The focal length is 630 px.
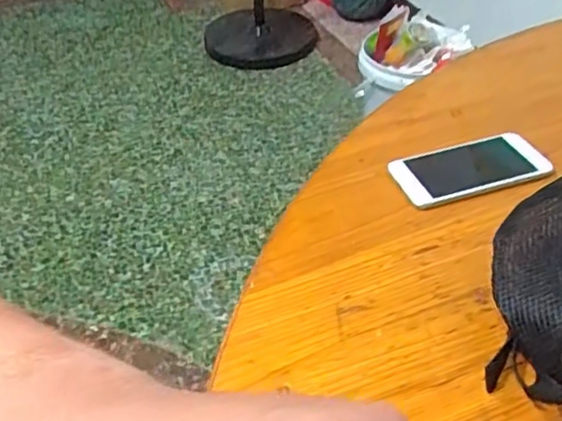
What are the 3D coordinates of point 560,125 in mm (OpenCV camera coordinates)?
(267, -81, 603)

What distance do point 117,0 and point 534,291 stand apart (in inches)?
100.17

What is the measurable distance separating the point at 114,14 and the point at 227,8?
507mm

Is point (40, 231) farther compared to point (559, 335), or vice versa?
point (40, 231)

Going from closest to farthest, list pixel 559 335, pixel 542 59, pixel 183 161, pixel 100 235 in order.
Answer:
1. pixel 559 335
2. pixel 542 59
3. pixel 100 235
4. pixel 183 161

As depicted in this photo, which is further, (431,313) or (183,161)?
(183,161)

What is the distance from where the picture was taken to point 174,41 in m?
2.32

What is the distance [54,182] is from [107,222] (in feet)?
0.86

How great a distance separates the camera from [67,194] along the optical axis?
5.747 feet

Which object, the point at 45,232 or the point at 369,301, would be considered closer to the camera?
the point at 369,301

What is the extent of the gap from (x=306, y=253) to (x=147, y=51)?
6.617ft

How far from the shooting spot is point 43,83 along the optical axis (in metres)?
2.21

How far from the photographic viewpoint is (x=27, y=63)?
90.12 inches

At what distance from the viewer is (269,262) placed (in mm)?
496

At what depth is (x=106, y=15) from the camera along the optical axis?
2578 mm

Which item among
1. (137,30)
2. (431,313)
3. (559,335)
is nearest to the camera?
(559,335)

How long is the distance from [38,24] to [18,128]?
2.475ft

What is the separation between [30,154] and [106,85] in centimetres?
40.6

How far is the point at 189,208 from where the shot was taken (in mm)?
1687

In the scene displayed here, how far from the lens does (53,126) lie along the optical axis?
2035 mm

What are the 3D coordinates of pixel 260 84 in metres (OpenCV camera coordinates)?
(-0.071, -0.424, 2.122)

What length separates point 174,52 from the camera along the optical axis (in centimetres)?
230.4

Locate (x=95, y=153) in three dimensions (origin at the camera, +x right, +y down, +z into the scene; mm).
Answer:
(-553, -169, 1868)
